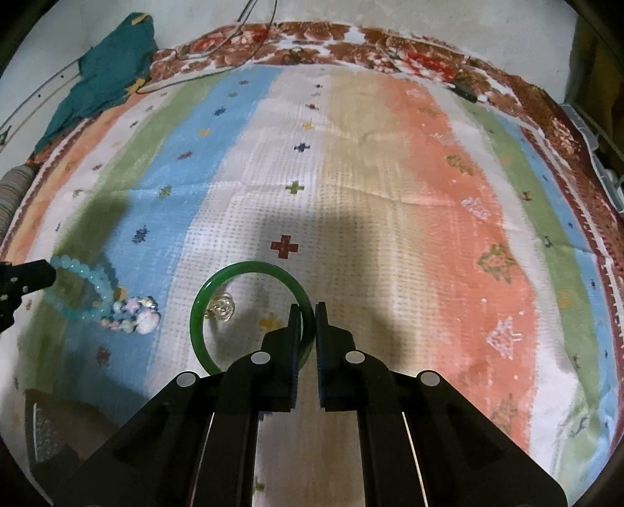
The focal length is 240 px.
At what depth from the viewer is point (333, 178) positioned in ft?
0.70

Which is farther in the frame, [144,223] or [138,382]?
[144,223]

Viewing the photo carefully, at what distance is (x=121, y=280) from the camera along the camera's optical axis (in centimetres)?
16.3

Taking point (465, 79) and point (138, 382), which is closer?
point (138, 382)

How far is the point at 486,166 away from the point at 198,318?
1.209ft

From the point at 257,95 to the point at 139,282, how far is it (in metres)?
0.33

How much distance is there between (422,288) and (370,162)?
0.14 m

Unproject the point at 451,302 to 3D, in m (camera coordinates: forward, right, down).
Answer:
(0.158, 0.106, 0.036)

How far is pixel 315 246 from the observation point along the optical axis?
0.587 feet

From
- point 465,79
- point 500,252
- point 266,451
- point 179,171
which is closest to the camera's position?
point 266,451

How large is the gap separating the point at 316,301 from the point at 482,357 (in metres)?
0.14

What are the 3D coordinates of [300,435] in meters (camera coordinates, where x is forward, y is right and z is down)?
(0.113, -0.007, 0.108)

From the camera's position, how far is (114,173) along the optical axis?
23.6 cm

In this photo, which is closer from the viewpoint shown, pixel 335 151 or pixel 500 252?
pixel 500 252

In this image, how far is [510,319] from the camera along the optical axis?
0.489ft

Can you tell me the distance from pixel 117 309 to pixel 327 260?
7.11 inches

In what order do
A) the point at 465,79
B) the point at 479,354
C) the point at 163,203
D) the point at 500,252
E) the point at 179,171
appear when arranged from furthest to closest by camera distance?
1. the point at 465,79
2. the point at 179,171
3. the point at 163,203
4. the point at 500,252
5. the point at 479,354

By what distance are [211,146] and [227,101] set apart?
137 mm

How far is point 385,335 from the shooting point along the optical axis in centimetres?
14.7

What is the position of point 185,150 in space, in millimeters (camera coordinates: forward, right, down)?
(249, -157, -130)

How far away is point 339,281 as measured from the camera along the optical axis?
16.5cm

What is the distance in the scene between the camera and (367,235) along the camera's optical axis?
18.3 centimetres

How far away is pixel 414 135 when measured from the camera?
0.27 metres
